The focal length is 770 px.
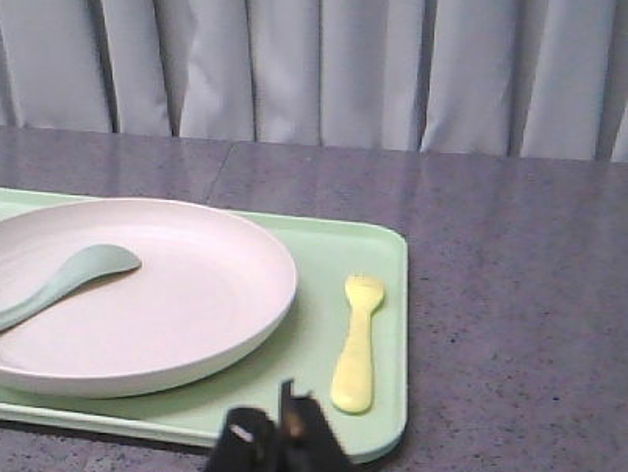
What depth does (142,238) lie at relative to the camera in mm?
553

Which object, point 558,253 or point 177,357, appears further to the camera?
point 558,253

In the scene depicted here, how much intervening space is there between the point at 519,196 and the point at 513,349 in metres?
0.263

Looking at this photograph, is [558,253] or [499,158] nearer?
[558,253]

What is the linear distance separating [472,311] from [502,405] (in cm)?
9.9

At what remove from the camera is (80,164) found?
721 millimetres

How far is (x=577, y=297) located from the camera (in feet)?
1.757

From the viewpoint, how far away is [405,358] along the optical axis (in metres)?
0.433

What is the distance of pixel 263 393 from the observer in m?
0.412

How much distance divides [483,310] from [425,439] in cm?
14.4

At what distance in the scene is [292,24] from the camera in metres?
0.768

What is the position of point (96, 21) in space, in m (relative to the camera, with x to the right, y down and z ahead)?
(-0.223, -0.219, 0.781)

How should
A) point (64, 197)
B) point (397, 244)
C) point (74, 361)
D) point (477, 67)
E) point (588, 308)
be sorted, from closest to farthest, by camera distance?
point (74, 361) < point (588, 308) < point (397, 244) < point (64, 197) < point (477, 67)

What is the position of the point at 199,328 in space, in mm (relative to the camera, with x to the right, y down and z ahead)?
(-69, 56, 461)

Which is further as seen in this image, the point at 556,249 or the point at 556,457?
the point at 556,249

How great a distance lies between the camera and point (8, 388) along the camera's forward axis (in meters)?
0.400

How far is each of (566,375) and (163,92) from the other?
522mm

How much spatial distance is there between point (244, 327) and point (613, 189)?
423 millimetres

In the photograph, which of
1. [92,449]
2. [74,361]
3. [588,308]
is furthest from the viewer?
[588,308]

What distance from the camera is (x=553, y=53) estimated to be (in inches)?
30.06

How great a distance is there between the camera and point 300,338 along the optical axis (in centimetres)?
46.1

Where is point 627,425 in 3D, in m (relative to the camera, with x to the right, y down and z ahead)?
(0.161, 0.098, 0.411)

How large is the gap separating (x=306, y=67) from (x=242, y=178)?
0.488ft
